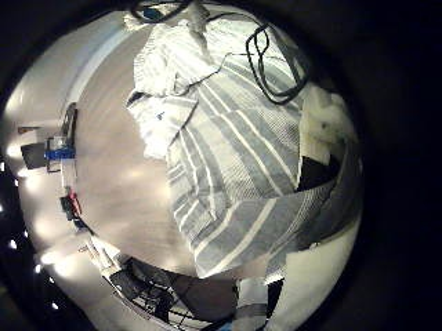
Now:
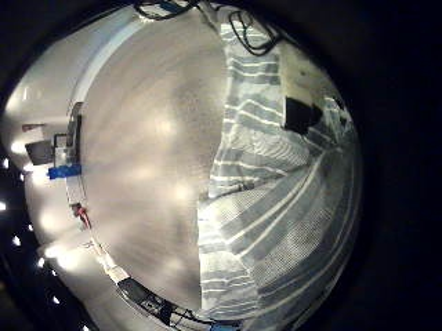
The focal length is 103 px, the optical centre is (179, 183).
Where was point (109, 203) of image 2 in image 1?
[96, 156]
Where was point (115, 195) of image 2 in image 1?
[101, 144]
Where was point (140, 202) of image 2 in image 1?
[115, 134]
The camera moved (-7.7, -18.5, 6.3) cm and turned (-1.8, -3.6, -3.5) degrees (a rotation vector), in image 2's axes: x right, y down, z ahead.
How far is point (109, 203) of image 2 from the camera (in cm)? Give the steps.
In image 1: (96, 156)
Lens distortion: too large to triangulate
Depth ≈ 26.2 cm
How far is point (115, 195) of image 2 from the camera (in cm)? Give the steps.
In image 1: (101, 144)
Lens distortion: too large to triangulate
Depth ≈ 23.0 cm
